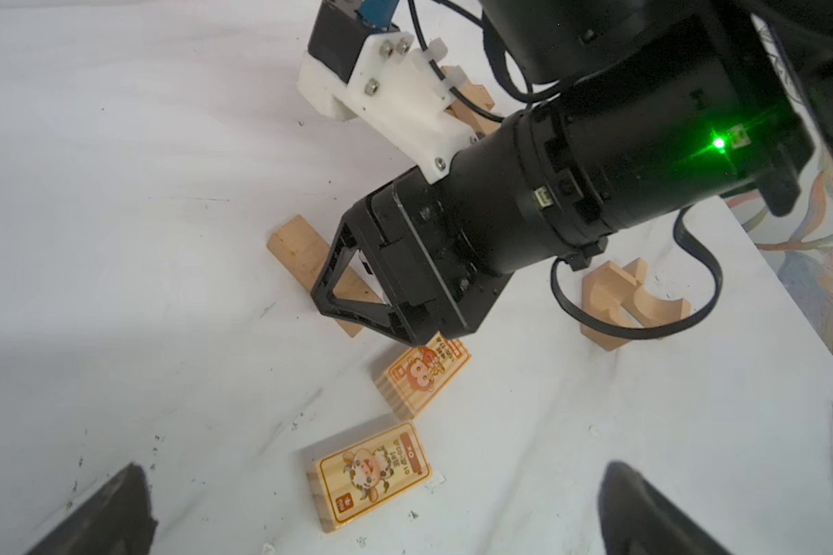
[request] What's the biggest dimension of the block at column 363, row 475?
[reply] Around 6.0 cm long.
